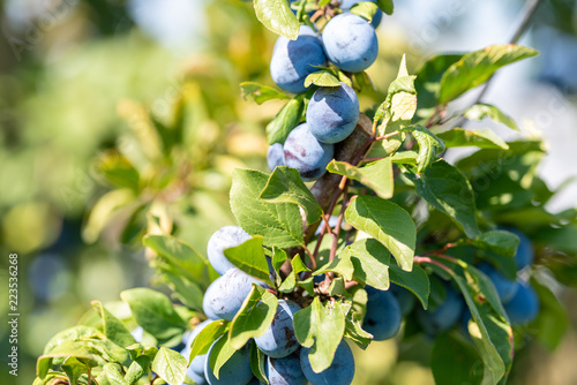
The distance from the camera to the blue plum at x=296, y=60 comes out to 0.380 m.
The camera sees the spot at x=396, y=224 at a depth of 0.348 m.
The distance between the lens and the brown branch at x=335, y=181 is 0.393 m.
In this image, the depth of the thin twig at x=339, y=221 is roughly 0.385 m.
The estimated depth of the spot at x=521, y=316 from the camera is 0.508 m.
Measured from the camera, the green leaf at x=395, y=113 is 0.367 m away.
